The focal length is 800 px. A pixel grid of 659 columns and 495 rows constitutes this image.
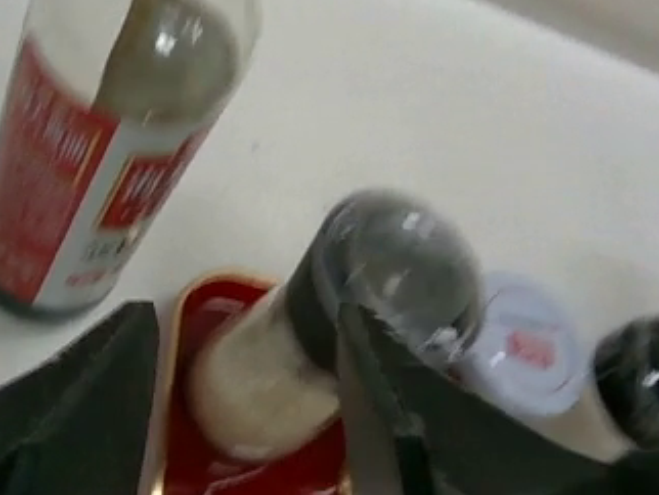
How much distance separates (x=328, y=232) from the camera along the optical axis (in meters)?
0.255

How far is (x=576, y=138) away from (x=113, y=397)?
53.1 cm

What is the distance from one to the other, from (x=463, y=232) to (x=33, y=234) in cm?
28.4

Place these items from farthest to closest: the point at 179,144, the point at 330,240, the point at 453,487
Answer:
the point at 330,240, the point at 179,144, the point at 453,487

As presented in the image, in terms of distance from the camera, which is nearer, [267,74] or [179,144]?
[179,144]

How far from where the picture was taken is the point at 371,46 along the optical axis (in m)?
0.524

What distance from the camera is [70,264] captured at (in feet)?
0.920

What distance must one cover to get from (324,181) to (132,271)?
5.14 inches

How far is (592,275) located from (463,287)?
283mm

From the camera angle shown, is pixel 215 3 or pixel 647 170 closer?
pixel 215 3

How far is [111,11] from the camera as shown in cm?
19.8

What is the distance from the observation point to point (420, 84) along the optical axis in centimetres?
52.9

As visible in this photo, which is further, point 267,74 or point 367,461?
point 267,74

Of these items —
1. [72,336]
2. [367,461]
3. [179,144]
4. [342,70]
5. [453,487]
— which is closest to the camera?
[453,487]

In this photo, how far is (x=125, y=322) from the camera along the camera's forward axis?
0.418 ft

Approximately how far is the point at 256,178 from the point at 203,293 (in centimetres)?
8.9

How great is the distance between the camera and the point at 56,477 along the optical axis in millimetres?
81

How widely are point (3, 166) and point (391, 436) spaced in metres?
0.210

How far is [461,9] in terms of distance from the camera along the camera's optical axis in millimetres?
593

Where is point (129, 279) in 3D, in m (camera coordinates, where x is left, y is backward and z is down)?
(0.092, -0.361, 0.015)

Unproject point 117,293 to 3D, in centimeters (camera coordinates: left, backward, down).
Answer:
(9.6, -35.5, 2.1)

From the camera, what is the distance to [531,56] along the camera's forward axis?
23.99 inches

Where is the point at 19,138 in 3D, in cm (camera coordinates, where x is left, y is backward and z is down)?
(9.4, -23.5, -3.3)
